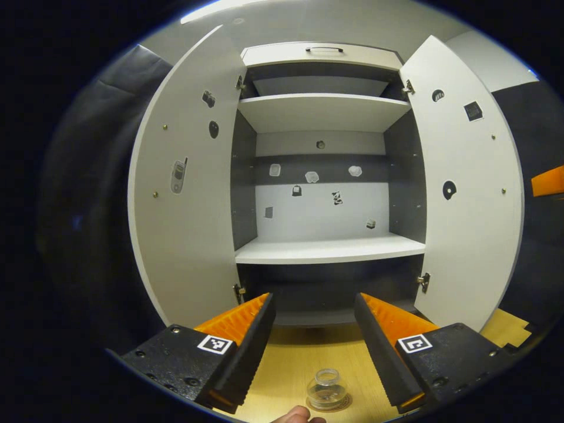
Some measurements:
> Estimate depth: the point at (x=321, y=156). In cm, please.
62.9 cm
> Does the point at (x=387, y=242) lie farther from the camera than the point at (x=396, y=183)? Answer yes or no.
no
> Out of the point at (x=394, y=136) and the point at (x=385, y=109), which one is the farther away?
the point at (x=394, y=136)
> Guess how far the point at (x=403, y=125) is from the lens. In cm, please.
42.3 cm
